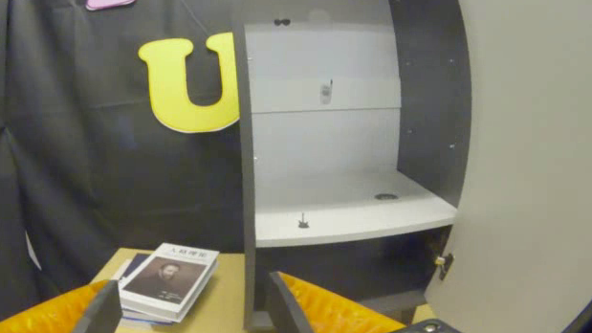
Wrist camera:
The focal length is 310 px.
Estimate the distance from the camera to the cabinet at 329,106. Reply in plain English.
Close to 26.3 inches.

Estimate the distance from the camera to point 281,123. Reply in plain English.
Close to 26.3 inches.

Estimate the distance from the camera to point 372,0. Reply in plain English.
Close to 23.9 inches.

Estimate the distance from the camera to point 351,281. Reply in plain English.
Close to 22.9 inches.

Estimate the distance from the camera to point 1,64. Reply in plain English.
Close to 22.6 inches.

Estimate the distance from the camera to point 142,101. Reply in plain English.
Close to 29.9 inches.

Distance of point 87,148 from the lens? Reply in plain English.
About 30.4 inches.

